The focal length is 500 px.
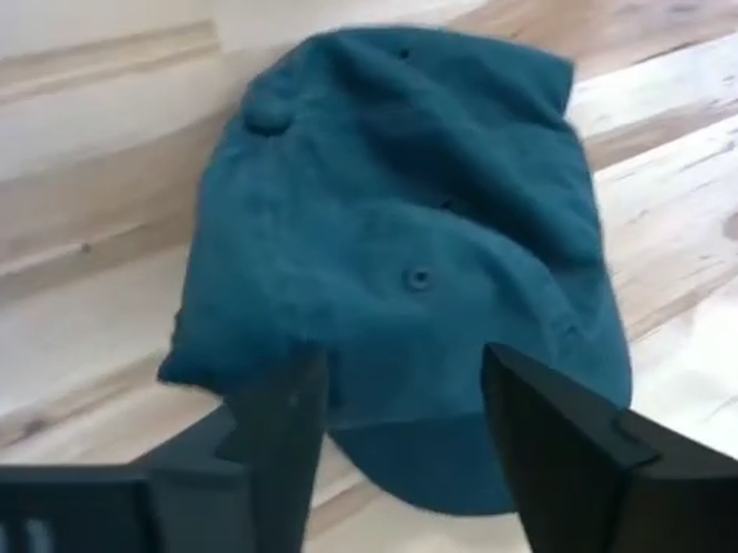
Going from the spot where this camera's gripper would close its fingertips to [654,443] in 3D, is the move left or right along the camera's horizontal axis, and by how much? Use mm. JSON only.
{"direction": "right", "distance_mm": 27}

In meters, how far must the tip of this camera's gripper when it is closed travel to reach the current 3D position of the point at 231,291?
0.05

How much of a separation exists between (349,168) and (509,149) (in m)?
0.06

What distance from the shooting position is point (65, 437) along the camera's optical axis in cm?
16.5

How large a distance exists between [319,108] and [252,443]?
0.404 ft

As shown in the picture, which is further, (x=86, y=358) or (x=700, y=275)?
(x=700, y=275)

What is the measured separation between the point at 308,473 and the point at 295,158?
95mm

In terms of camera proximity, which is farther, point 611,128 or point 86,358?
point 611,128

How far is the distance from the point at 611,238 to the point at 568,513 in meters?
0.22

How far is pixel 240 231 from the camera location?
12.7 cm

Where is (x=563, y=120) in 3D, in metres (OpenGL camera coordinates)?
(0.079, 0.063, -0.202)

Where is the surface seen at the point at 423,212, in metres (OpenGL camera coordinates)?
(0.017, 0.020, -0.158)

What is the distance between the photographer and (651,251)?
0.27m

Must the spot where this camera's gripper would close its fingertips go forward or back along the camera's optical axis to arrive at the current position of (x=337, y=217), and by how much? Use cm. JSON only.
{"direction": "forward", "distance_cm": 4.2}

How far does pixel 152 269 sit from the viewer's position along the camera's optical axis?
170mm

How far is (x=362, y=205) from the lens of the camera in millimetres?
158

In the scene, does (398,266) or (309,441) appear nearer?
(309,441)

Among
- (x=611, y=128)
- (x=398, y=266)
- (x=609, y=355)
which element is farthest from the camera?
(x=611, y=128)

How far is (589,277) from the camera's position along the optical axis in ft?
0.58

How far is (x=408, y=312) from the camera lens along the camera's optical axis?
5.37 inches

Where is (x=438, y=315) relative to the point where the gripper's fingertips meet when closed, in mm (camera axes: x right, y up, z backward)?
(10, 9, -31)

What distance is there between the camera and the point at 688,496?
0.05 meters

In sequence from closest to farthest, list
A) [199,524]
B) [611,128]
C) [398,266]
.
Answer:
[199,524]
[398,266]
[611,128]

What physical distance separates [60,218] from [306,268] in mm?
87

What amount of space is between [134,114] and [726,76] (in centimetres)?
31.1

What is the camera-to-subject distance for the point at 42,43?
149 mm

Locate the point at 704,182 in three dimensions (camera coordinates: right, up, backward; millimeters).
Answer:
(194, 55, -286)
